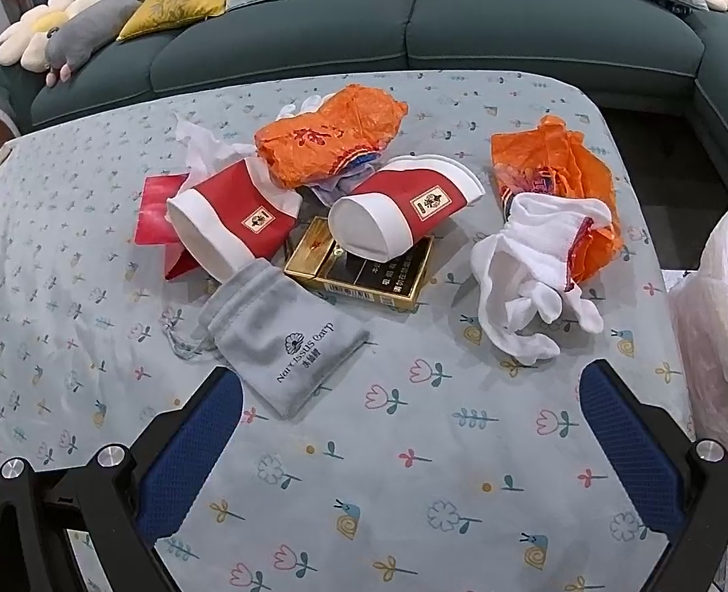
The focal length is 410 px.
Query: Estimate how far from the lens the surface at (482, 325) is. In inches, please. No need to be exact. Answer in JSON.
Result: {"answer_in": 9}
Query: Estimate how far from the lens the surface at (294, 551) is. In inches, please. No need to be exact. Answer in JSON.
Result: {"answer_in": 7}
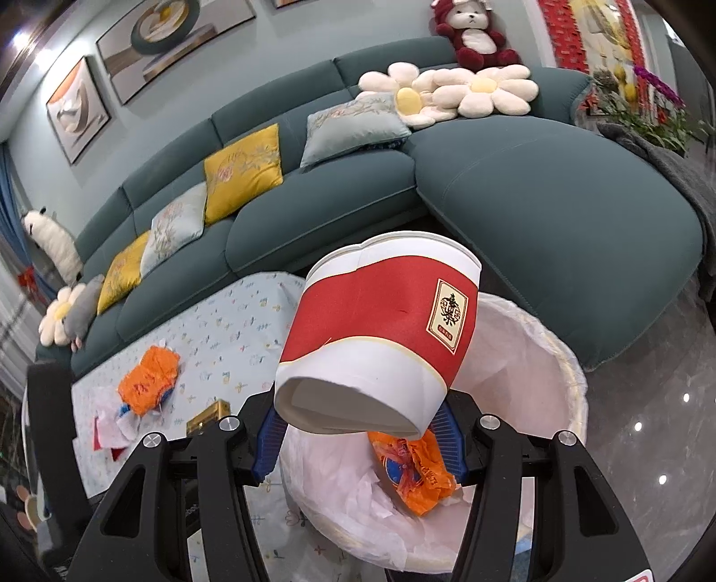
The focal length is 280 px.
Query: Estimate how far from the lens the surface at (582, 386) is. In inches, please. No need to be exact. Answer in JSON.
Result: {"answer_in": 6}
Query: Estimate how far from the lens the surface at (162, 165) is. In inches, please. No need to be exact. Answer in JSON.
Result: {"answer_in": 44}
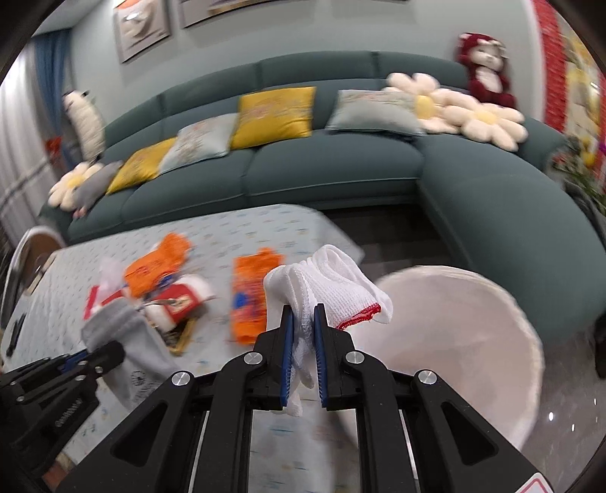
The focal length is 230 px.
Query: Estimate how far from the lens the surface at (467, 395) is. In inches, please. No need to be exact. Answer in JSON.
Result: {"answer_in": 10}
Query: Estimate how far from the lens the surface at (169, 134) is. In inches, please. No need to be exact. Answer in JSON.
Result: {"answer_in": 48}
